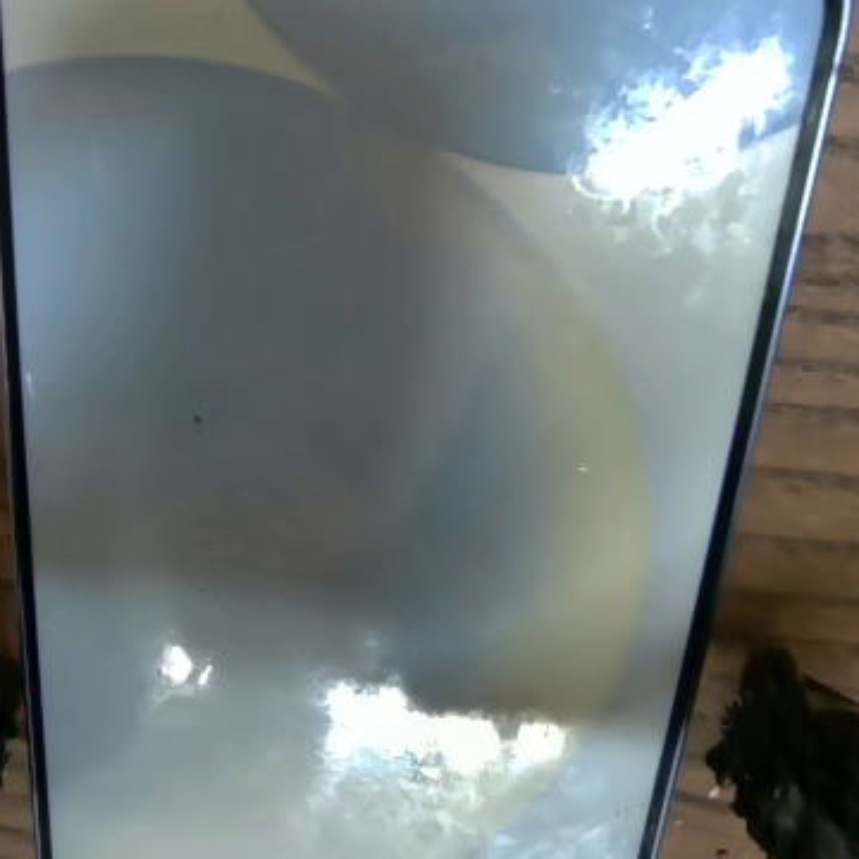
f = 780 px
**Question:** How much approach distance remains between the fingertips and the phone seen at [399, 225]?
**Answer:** about 0.7 cm

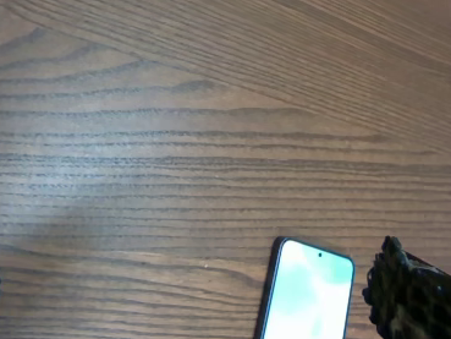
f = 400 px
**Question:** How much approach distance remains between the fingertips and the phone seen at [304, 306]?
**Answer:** about 12.5 cm

